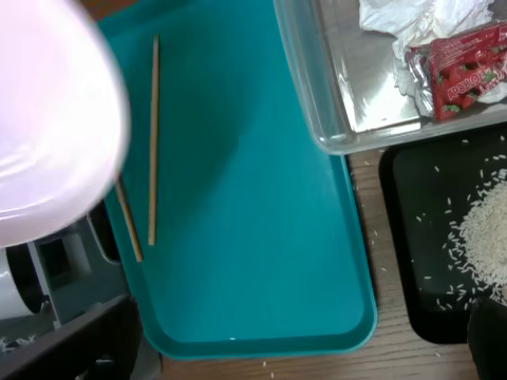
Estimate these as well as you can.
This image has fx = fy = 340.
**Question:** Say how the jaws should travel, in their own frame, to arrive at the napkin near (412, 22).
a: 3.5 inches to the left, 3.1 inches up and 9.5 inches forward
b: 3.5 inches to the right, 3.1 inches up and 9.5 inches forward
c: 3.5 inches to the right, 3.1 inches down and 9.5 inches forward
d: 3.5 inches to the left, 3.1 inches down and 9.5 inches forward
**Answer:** b

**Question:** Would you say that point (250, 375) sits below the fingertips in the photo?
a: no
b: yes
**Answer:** b

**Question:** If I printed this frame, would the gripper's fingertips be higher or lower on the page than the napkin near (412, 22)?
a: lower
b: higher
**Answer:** a

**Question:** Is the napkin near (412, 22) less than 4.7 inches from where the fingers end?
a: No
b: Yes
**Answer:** a

